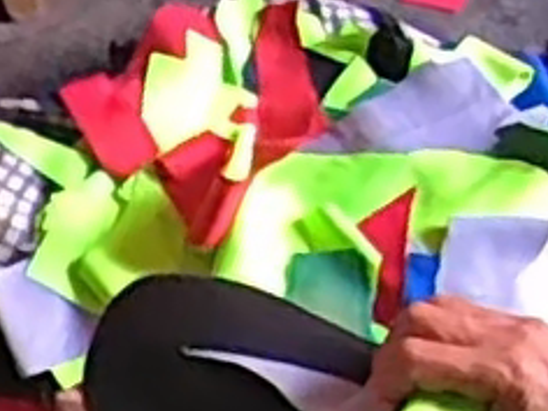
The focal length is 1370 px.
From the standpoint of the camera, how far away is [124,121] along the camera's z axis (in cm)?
109.7

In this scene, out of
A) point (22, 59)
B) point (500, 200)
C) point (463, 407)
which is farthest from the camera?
point (22, 59)

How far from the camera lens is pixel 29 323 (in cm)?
103.6

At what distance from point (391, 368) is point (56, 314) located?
0.513 meters

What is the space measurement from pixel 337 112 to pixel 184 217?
16.8cm

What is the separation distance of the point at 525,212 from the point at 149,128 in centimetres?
30.6

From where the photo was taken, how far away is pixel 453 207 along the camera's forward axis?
1044mm

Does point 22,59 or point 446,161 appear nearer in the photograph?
point 446,161

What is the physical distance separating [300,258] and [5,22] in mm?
409

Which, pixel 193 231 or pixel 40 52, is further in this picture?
pixel 40 52

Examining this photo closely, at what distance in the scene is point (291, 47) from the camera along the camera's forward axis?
1.163 metres

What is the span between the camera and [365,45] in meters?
1.134

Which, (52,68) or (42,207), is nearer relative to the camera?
(42,207)

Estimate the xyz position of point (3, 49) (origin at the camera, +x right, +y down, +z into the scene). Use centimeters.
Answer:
(-24.2, -13.9, 123.8)

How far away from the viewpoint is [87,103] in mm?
1089

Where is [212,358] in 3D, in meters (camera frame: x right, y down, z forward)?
(-0.028, 0.070, 0.629)

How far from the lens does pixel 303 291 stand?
3.378ft

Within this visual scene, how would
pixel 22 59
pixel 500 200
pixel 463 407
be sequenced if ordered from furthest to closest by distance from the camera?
1. pixel 22 59
2. pixel 500 200
3. pixel 463 407

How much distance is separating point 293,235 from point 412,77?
18.1 cm

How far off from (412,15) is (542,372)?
73.6 cm

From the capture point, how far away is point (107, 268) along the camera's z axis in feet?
3.441

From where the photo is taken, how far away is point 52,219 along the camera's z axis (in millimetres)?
1071

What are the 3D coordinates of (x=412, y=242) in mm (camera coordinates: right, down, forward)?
(105, 28, 1036)
